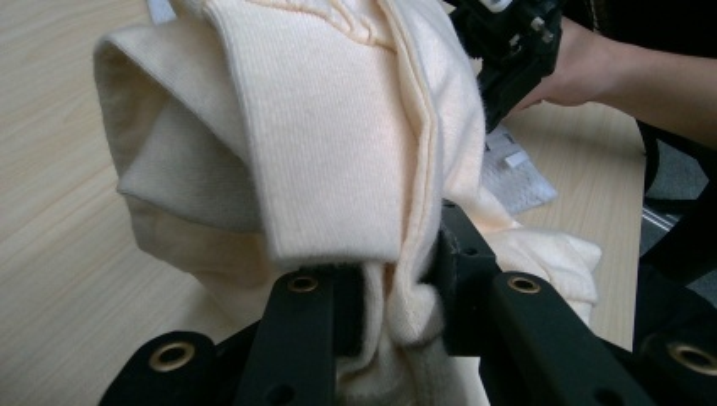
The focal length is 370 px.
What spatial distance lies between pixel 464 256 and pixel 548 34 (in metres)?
0.190

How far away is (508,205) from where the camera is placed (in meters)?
0.302

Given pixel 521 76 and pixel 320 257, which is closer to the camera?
pixel 320 257

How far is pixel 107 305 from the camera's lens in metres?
0.201

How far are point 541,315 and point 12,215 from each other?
0.924ft

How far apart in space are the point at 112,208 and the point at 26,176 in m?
0.058

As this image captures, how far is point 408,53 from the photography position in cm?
8.8

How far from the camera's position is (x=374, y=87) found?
3.37 inches

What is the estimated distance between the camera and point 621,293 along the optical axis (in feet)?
0.921

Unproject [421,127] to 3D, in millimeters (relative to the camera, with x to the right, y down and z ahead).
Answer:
(15, -18, 87)

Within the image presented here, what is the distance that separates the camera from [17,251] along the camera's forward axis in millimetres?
206

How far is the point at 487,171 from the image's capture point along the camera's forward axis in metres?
0.315

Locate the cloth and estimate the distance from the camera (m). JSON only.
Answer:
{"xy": [322, 127], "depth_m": 0.078}

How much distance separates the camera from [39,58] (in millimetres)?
282

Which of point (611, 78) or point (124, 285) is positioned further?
point (611, 78)

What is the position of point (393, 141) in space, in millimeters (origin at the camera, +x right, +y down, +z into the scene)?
(8, -14, 85)

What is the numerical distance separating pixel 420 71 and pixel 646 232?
1.624 metres

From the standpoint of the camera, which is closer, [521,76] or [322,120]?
[322,120]
